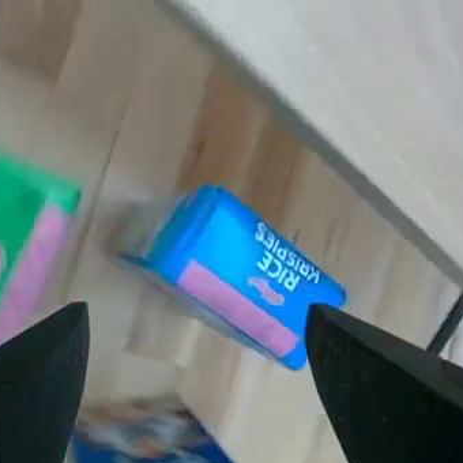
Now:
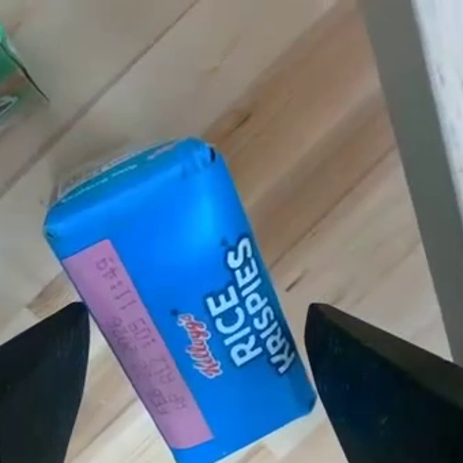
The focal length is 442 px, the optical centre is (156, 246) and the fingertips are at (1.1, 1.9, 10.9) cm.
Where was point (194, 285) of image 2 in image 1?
[246, 260]
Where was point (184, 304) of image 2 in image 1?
[247, 272]
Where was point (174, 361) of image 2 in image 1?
[258, 306]
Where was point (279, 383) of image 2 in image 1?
[319, 288]
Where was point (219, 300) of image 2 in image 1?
[263, 261]
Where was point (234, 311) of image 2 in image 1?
[274, 263]
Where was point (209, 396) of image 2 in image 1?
[280, 316]
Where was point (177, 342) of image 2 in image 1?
[254, 294]
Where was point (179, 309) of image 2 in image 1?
[246, 277]
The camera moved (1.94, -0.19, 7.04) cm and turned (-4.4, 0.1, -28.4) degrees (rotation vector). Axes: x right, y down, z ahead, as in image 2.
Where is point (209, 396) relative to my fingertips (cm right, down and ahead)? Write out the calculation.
In image 1: (280, 316)
Lens distortion: small
Without the rotation = (280, 316) rotated by (4.4, -0.1, 28.4) degrees = (238, 332)
Parallax in y = 332 - 396 = -64 px
Pixels from centre = 332 - 246 = 86 px
Depth = (focal length · move down - pixels from centre · move ahead) / parallax = (442 · (-0.19) - 86 · 7.04) / (-64) = (-83.98 - 605.44) / (-64) = -689.42 / (-64) = 10.8 cm
Right of the camera = (x - centre x) · depth / focal length = (209 - 156) · 10.8 / 442 = 1.3 cm
Down from the camera = (y - centre y) · depth / focal length = (396 - 246) · 10.8 / 442 = 3.7 cm
Offset = (right, down, depth) - fingertips = (1.3, 3.7, 10.8) - (1.1, 1.9, 10.9) = (0.2, 1.8, -0.1) cm
Would closing now pinch that exact spot? maybe
